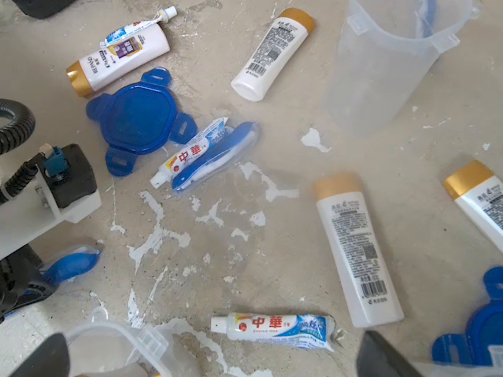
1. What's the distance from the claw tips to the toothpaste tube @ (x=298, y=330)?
approx. 8.6 inches
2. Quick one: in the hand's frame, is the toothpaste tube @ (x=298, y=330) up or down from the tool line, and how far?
6.3 inches down
